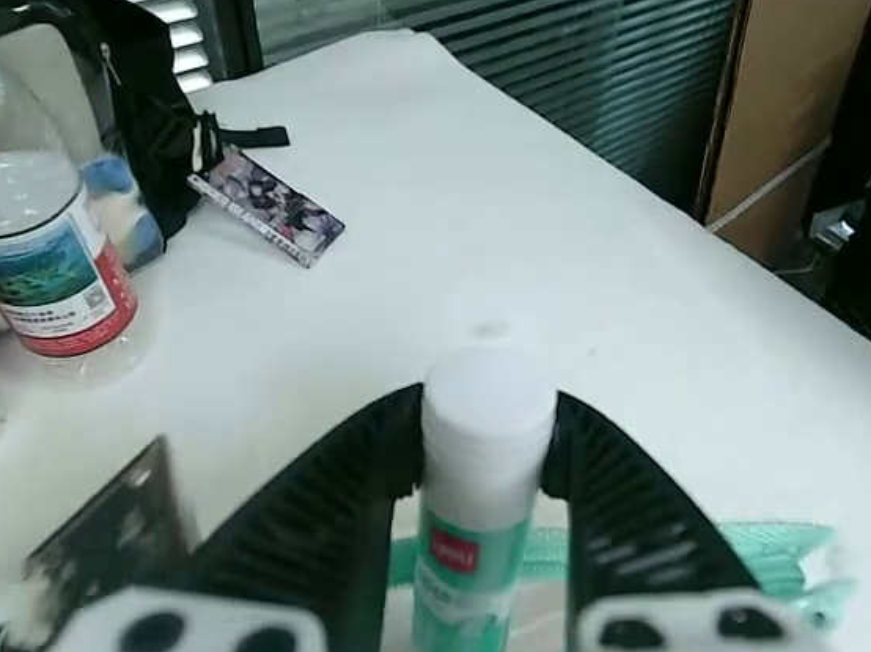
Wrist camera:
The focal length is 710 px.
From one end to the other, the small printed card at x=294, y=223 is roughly 9.6 centimetres.
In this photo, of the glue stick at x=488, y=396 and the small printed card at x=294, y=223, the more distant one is the small printed card.
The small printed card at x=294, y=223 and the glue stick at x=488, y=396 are 41.9 centimetres apart.
